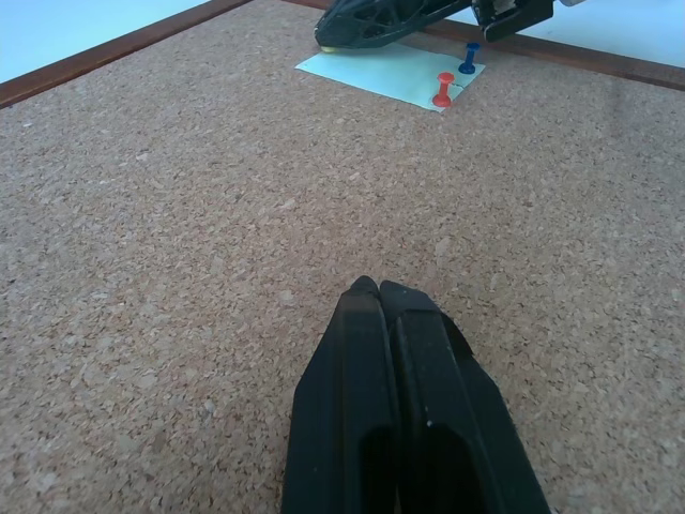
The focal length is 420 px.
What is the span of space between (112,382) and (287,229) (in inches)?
2.36

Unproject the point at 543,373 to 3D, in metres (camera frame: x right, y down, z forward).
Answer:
(0.045, 0.026, 0.096)

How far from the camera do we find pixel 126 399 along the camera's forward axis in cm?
9.2

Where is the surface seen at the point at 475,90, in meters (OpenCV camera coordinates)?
(0.058, -0.074, 0.183)

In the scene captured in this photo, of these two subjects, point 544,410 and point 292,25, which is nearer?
point 544,410

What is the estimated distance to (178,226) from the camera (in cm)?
12.7

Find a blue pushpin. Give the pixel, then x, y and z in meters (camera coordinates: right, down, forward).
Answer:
[470,59], at (0.058, -0.092, 0.191)

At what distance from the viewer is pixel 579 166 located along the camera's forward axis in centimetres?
14.6

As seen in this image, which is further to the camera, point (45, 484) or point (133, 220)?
point (133, 220)

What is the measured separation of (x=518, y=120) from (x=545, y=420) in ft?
0.398

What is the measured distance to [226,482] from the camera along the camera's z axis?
8.1 cm

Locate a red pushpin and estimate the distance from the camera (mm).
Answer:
[444, 90], 172 mm

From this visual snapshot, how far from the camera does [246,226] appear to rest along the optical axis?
0.417ft

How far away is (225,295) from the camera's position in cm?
11.0

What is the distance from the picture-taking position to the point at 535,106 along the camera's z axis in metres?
0.174

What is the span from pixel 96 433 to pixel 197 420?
2.1 cm

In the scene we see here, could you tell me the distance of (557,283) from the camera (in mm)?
113

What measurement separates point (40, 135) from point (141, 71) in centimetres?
5.9

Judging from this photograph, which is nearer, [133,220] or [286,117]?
[133,220]
